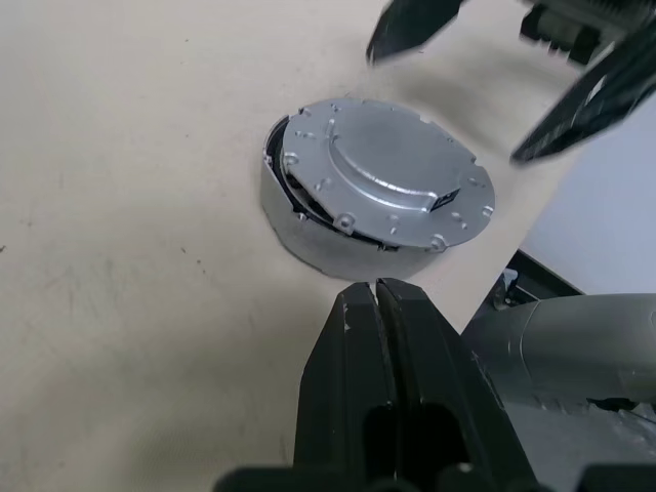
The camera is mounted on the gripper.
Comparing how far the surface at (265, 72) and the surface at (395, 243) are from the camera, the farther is the surface at (265, 72).
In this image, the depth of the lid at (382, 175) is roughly 14.8 centimeters.
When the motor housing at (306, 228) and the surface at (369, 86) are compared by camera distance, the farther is the surface at (369, 86).
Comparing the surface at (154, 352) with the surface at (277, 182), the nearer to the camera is the surface at (154, 352).
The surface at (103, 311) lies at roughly 13.4 centimeters from the camera.
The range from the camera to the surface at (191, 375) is 12.9 centimeters.
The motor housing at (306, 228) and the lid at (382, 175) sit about 3.4 centimeters from each other.
